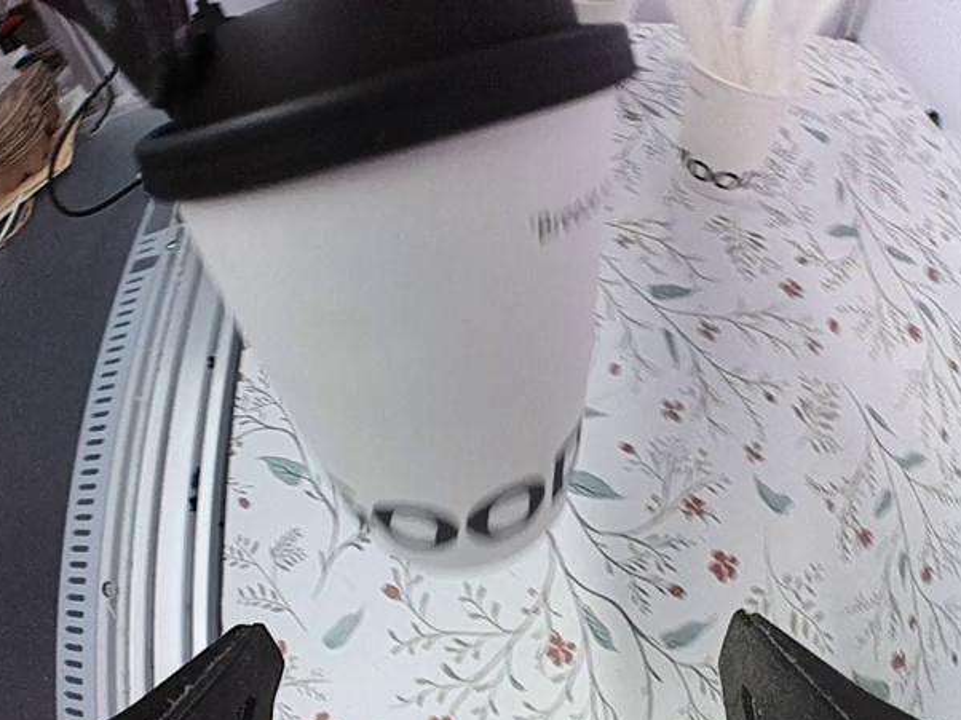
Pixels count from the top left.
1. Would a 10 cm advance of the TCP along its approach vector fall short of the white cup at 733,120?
yes
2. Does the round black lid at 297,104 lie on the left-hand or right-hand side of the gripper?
Left for the round black lid at 297,104.
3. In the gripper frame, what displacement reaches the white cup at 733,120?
Go 0.16 m to the right, 0.11 m up and 0.29 m forward.
